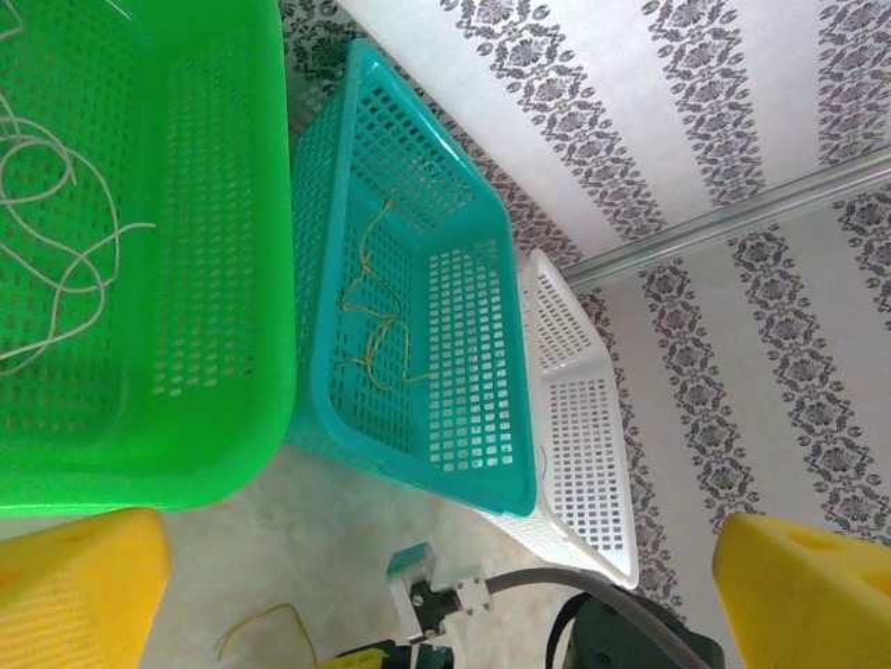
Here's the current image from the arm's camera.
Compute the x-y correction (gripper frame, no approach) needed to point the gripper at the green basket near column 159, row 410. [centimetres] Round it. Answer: 15 centimetres left; 9 centimetres down
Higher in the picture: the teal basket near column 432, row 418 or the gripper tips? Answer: the teal basket near column 432, row 418
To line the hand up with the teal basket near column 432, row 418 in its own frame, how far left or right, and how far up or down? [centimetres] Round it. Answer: 1 centimetre left; 23 centimetres down
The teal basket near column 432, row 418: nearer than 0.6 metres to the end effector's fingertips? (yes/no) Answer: yes
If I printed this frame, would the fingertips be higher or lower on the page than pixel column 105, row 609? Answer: higher
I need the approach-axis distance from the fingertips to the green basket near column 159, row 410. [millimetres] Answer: 173 millimetres
